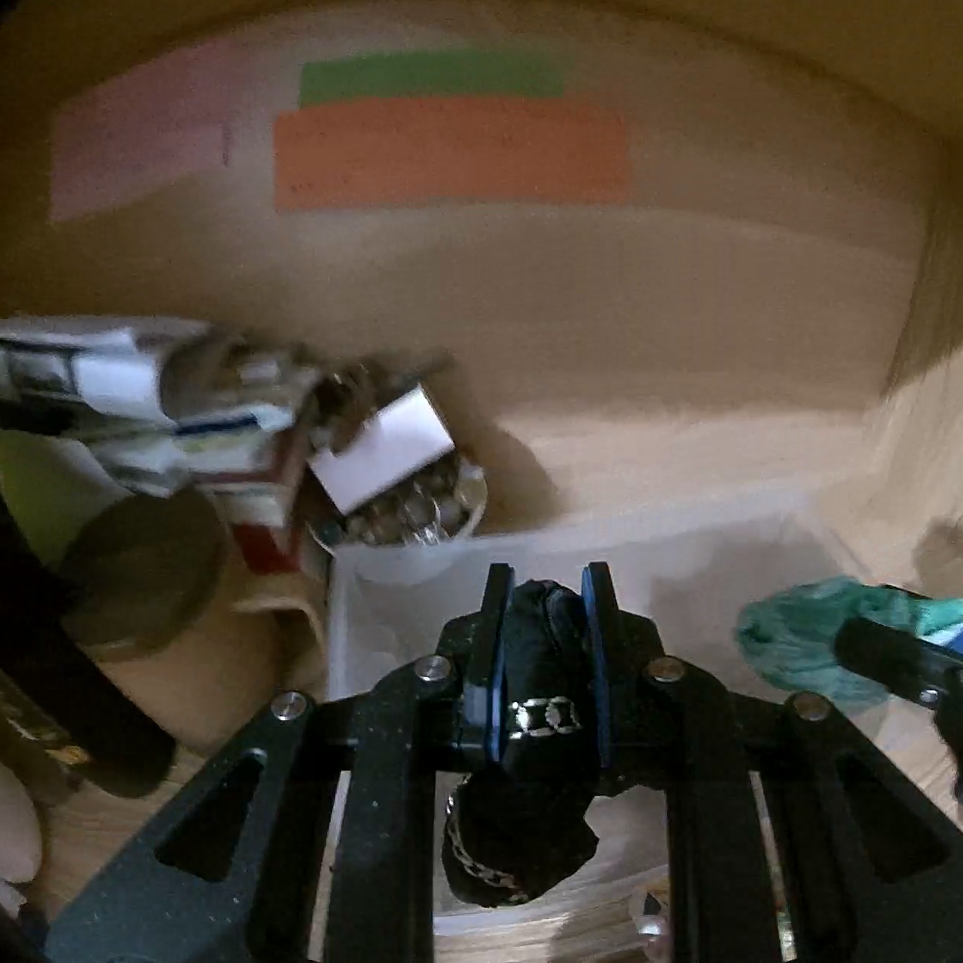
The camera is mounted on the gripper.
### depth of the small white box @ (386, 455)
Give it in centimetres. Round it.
23 centimetres

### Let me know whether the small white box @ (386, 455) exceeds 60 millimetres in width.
no

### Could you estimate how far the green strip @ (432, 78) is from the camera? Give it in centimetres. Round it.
18 centimetres

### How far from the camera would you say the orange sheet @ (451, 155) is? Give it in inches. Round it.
8 inches

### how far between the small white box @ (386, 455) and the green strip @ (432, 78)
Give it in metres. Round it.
0.21 metres

